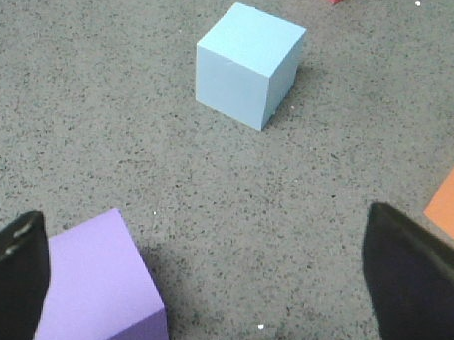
### What tool-frame translation puts the tip on the light purple cube near <99, 290>? Report lengths in centimeters. No need to be exact.
5 cm to the left, 9 cm down and 9 cm forward, gripper frame.

